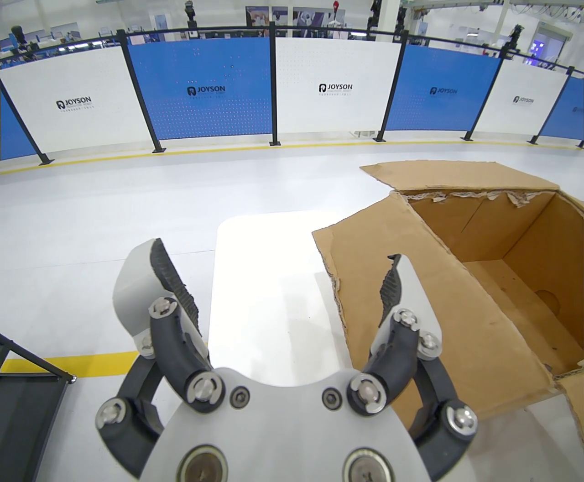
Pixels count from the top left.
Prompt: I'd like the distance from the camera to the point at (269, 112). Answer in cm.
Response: 253.3 cm.

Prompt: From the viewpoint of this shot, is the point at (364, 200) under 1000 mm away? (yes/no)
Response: No.

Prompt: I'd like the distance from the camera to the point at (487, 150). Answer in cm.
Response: 285.5 cm.

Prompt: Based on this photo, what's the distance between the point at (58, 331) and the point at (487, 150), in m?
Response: 4.729 m.

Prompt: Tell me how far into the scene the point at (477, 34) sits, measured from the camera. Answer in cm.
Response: 434.4 cm.

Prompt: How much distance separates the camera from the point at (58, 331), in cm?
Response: 102.1 cm.

